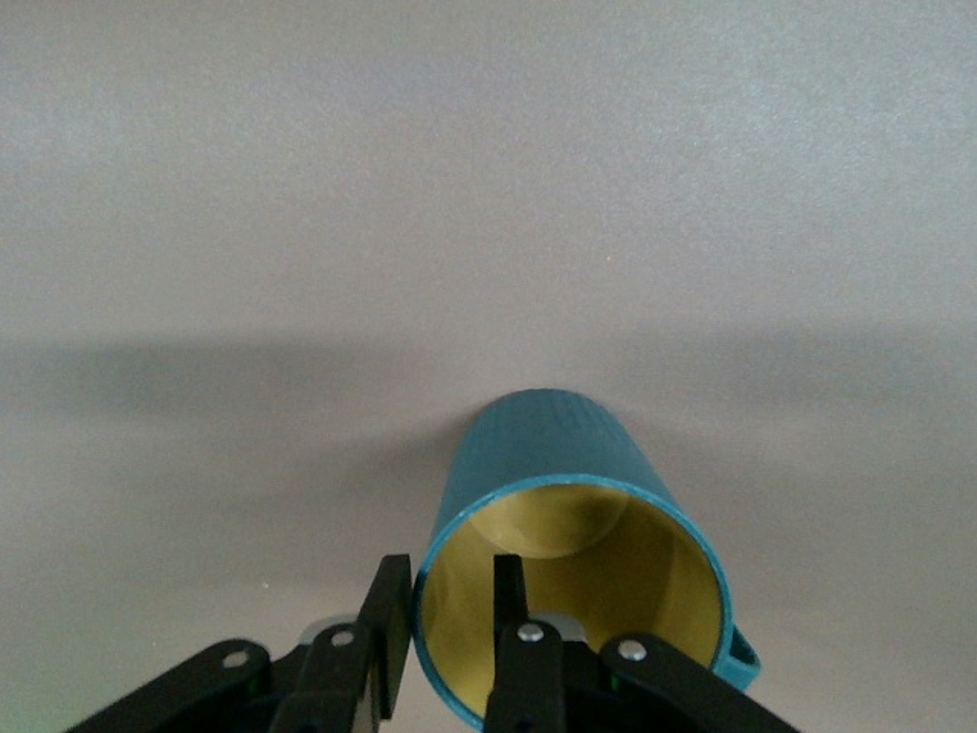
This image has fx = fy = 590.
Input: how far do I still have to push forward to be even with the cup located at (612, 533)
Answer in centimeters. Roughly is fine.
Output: Around 6 centimeters
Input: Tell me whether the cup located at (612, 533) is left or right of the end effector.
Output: Right
